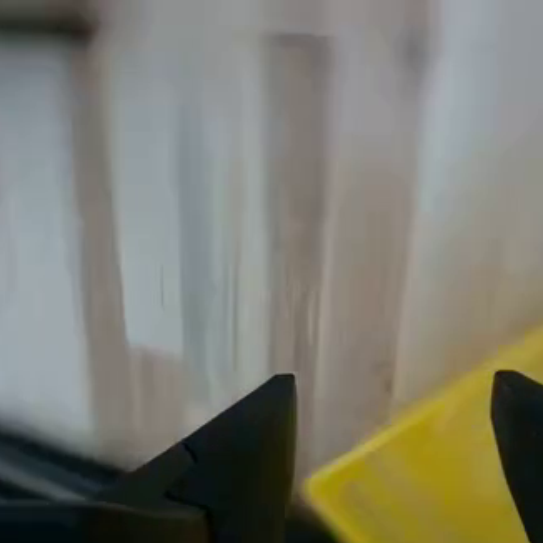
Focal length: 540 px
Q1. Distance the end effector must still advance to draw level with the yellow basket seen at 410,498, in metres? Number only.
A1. 0.140

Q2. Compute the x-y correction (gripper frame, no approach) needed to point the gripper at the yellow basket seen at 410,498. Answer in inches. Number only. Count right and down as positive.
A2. 1.0, 5.6

